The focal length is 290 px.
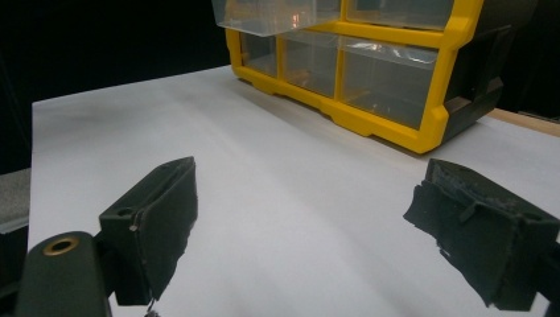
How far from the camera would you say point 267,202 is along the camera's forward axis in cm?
24.9

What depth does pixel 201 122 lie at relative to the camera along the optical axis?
394 mm

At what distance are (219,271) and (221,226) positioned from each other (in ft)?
0.14

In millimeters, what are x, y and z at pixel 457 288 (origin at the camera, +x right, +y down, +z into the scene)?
(109, 80, 174)

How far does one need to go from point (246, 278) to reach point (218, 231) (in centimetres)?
4.8

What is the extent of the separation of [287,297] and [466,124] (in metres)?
0.27

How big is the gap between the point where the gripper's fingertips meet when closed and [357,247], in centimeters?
11.7

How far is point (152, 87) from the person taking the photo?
0.54m

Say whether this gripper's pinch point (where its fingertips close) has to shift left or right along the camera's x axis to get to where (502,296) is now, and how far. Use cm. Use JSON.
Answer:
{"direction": "right", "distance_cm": 4.6}

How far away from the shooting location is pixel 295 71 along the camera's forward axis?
423 millimetres

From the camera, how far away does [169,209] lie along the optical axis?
76 mm

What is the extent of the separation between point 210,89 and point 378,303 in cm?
43.9

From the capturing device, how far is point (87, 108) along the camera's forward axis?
1.512 ft

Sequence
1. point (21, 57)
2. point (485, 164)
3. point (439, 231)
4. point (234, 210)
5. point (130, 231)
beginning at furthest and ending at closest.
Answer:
point (21, 57), point (485, 164), point (234, 210), point (439, 231), point (130, 231)

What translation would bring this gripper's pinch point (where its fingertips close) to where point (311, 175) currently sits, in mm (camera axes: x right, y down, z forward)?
(22, 10, 168)

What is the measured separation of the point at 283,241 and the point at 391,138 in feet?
0.57

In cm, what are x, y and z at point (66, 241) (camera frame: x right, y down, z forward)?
(-4.7, 1.9, 6.3)

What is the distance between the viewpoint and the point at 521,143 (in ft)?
1.03

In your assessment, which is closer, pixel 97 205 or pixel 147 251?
pixel 147 251

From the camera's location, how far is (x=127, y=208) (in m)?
0.07

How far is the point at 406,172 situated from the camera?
0.908ft

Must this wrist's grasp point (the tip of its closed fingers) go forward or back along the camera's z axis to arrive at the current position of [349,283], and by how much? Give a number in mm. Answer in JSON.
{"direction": "forward", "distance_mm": 68}

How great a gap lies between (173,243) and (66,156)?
1.107 feet

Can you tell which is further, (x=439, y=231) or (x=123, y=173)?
(x=123, y=173)

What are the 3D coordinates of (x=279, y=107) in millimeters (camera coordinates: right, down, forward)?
(0, -75, 427)

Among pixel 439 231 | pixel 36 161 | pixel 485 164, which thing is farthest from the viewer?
pixel 36 161
